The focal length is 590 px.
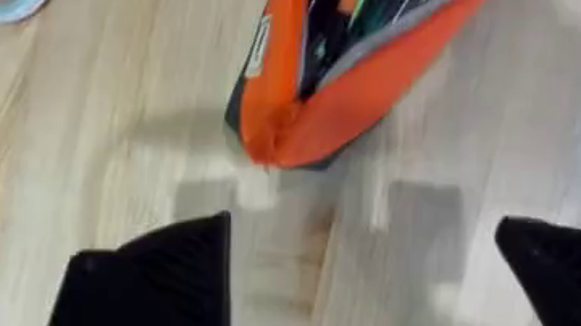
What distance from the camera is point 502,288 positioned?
397 millimetres

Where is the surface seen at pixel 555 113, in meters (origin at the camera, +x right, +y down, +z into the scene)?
(0.170, -0.031, 0.401)

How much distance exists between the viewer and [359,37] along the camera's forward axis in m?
0.36

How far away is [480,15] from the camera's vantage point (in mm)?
401

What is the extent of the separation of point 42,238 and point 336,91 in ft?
0.76

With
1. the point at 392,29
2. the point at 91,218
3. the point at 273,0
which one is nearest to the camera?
the point at 392,29

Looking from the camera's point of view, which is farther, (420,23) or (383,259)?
(383,259)

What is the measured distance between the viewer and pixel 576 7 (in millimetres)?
402

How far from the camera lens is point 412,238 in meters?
0.40

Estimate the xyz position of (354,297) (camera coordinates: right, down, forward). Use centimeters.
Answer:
(4.2, 9.0, 39.5)

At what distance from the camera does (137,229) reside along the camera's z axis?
1.294ft

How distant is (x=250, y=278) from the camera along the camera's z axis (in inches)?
15.54

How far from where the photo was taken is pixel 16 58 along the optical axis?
1.300 ft

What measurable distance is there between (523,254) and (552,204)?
21.8 cm

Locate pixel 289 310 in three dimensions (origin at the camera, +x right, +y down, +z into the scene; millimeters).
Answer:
(-1, 100, 395)

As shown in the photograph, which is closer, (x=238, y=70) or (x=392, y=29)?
(x=392, y=29)

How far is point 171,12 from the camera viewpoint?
39.8cm

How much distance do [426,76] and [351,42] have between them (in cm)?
6.9

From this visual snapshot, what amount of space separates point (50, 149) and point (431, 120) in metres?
0.26

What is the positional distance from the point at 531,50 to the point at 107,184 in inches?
11.61

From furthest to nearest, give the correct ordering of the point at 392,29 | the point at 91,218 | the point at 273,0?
1. the point at 91,218
2. the point at 273,0
3. the point at 392,29

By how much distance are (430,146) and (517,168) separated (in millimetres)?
57

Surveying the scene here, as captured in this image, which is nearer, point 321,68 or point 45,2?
point 321,68
